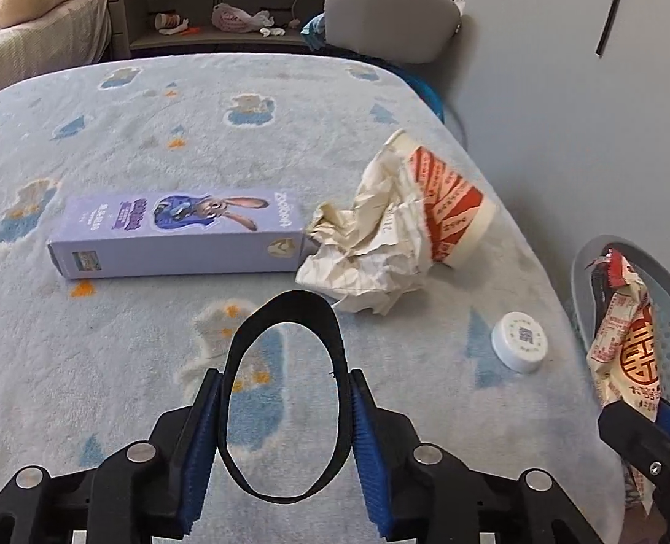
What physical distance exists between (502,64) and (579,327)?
0.74 meters

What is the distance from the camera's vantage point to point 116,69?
1.432 ft

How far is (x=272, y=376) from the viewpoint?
18.0cm

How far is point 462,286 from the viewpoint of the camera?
247 millimetres

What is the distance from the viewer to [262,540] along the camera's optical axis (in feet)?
0.41

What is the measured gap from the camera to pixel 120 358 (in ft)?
0.55

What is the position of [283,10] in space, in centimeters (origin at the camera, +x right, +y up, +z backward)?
(-16.6, 105.6, -124.8)

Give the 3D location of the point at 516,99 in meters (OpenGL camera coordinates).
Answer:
(0.403, 0.372, -0.691)

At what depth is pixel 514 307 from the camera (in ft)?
0.80

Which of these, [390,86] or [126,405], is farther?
[390,86]

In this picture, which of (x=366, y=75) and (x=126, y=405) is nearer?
(x=126, y=405)

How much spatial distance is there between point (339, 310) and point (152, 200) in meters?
0.13

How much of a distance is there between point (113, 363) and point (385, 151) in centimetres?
18.8

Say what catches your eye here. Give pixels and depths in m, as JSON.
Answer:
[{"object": "crumpled off-white paper wad", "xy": [368, 252], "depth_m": 0.203}, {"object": "small round white plastic cap", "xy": [521, 341], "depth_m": 0.209}, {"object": "cartoon rabbit", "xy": [183, 213], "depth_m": 0.201}, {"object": "tipped-over red-and-white paper cup", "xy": [454, 212], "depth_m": 0.219}]

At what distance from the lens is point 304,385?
180 mm

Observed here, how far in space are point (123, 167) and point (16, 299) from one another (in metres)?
0.15

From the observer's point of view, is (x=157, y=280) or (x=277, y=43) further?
(x=277, y=43)

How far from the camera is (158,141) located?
0.30 meters
